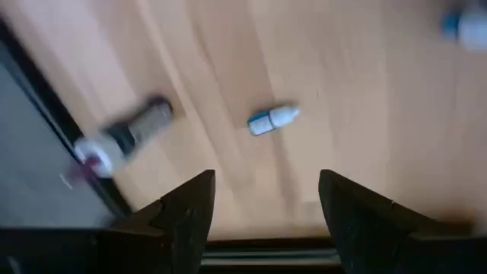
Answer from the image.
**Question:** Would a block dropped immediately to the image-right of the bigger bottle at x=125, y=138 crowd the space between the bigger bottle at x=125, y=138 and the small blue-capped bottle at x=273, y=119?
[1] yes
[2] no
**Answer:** 1

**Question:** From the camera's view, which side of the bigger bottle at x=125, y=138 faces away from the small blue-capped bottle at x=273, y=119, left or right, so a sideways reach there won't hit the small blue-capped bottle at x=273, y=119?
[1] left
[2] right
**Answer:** 1

